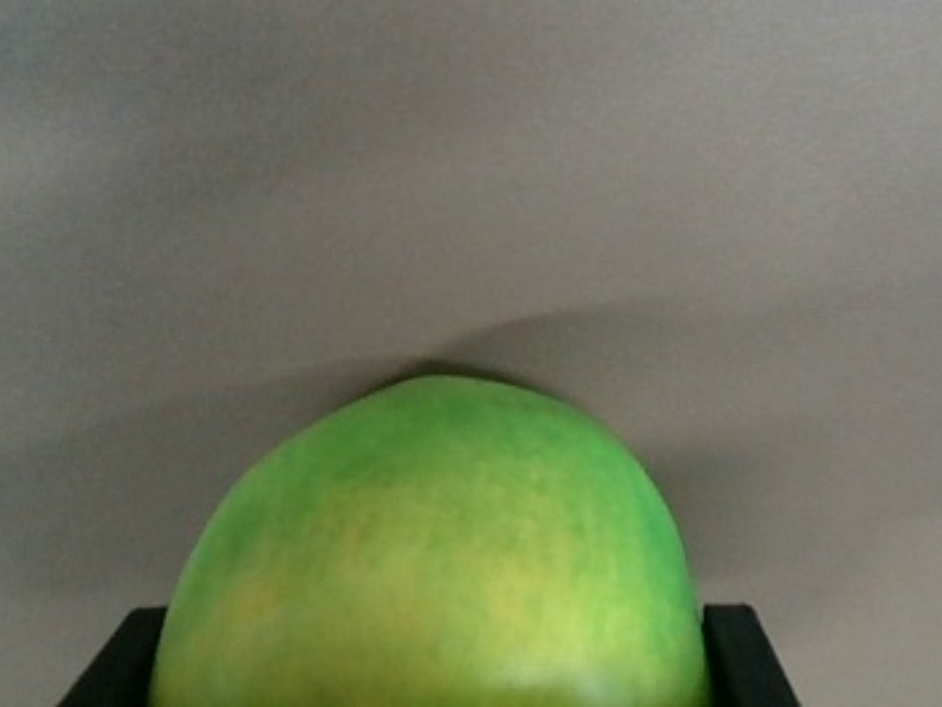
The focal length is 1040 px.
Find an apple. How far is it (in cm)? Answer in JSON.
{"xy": [432, 678], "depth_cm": 11.7}
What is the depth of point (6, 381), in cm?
16.6
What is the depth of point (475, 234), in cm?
15.9
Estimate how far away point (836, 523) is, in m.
0.188
